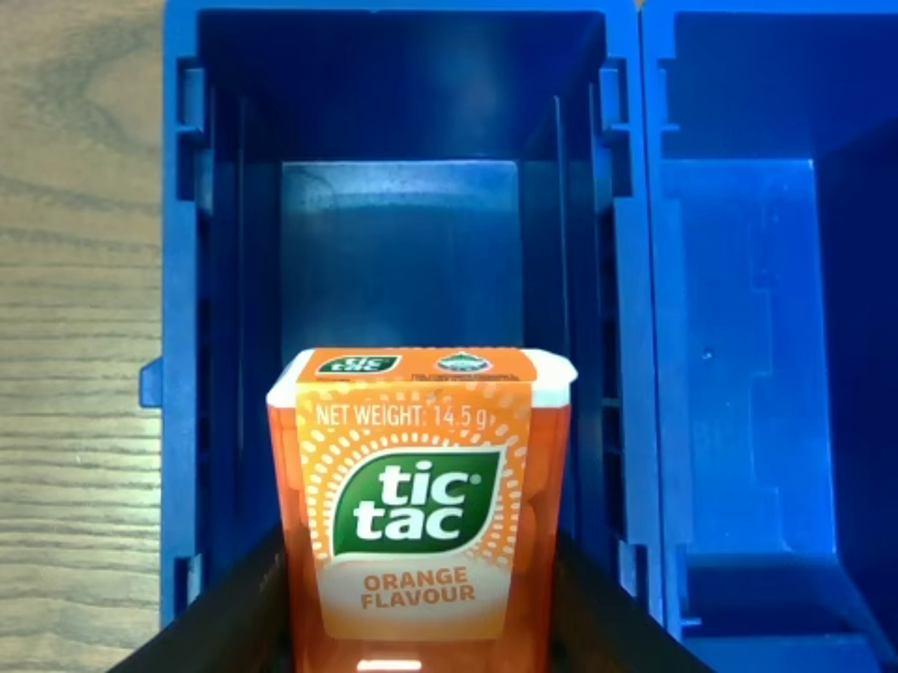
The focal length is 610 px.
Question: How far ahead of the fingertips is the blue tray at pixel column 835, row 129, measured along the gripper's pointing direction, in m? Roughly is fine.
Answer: 0.13

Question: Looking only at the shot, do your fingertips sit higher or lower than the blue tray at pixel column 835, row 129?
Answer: lower

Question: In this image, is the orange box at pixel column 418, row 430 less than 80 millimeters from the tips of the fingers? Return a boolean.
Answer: true

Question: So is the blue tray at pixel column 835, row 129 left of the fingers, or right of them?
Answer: right

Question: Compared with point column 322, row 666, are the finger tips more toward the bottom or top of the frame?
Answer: top

